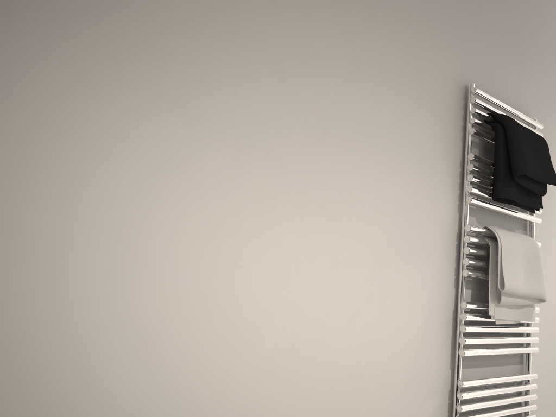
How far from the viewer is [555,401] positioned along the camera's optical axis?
1.85 meters

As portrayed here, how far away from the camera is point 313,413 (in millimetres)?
1116

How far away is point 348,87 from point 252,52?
30 centimetres

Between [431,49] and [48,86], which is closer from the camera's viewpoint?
[48,86]

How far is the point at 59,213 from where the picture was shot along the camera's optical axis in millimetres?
807

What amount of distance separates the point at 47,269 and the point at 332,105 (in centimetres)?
75

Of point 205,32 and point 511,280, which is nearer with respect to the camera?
point 205,32

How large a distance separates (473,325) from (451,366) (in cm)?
14

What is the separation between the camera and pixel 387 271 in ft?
4.28

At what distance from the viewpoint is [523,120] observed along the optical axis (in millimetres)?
1827

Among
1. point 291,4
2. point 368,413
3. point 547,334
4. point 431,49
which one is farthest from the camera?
point 547,334

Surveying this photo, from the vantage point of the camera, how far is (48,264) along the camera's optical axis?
2.60ft

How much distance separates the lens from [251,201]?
41.2 inches

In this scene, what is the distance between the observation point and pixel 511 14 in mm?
1821

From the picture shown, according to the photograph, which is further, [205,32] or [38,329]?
[205,32]

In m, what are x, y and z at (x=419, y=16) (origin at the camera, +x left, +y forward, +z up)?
(-0.43, 1.46, 0.54)

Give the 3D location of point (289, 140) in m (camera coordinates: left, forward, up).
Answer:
(-0.03, 1.12, 0.12)

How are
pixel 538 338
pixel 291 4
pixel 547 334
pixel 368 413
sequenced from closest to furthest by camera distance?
pixel 291 4
pixel 368 413
pixel 538 338
pixel 547 334

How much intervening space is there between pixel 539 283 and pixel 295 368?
3.22ft

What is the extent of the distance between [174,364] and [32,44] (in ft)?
2.03

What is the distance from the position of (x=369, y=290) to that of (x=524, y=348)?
770 millimetres

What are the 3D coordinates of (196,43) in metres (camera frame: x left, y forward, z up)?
(0.17, 0.99, 0.31)

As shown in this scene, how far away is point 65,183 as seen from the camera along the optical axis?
0.82 metres
